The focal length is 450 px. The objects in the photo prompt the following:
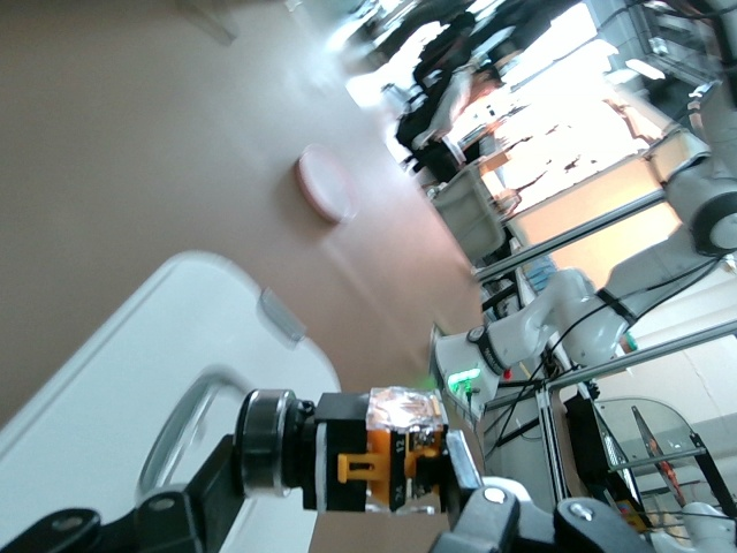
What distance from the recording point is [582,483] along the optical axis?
1724mm

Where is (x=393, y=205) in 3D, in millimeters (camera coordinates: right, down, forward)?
(64, -231, 1361)

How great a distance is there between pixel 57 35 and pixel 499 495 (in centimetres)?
74.3

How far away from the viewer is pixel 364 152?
4.454 ft

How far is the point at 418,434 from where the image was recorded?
135 millimetres

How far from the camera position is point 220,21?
95.8 centimetres

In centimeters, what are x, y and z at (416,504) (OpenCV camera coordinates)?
(1.4, 6.9, 13.8)

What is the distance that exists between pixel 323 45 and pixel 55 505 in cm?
152.0

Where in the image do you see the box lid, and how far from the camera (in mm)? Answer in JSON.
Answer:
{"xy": [138, 346], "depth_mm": 330}

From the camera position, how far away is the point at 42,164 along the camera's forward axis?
0.486m

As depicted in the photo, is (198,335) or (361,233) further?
(361,233)

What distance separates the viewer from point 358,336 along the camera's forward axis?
87.9cm

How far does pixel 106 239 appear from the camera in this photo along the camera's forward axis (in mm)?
512

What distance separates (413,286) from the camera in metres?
1.229

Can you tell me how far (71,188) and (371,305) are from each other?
60.3 cm

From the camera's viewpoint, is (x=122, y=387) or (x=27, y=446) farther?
(x=122, y=387)

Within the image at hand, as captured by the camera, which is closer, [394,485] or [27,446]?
[394,485]

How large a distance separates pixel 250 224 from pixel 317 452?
2.156 feet

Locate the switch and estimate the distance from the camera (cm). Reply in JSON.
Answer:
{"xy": [371, 464], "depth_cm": 13.5}
